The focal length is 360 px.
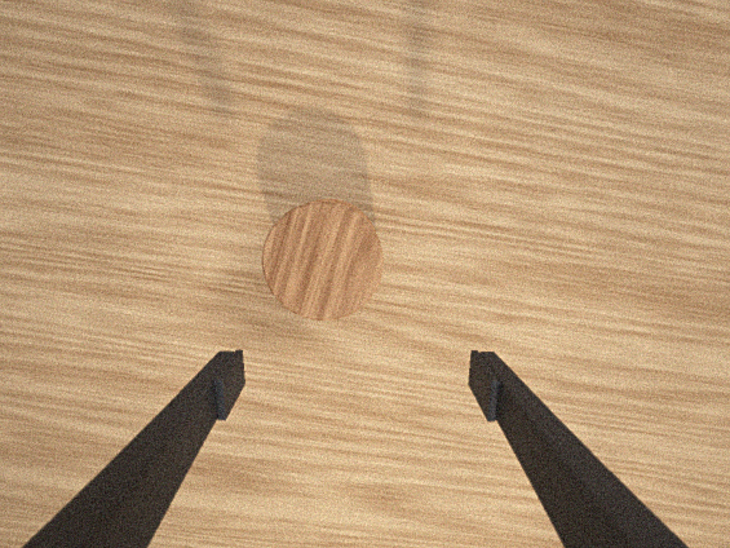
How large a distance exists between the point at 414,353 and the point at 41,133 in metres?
0.237

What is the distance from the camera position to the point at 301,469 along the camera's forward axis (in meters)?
0.235

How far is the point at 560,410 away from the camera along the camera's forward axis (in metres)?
0.228

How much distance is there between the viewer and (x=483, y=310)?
0.694 feet

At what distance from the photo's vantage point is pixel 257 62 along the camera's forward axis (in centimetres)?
17.7

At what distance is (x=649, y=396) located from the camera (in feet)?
0.745

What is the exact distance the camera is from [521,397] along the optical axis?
9.3cm

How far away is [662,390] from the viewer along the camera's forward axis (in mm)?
226

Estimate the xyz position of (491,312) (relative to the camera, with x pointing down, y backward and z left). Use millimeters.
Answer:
(22, -212, -74)

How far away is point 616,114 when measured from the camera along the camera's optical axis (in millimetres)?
187

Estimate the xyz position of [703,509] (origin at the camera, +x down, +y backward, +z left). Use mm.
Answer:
(157, -248, -226)

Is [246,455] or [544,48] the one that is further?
[246,455]

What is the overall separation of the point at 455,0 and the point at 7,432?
36.3 centimetres

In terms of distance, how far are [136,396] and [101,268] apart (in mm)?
82

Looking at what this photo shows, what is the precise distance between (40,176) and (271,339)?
15.3 cm

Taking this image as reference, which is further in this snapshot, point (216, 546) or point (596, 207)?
point (216, 546)
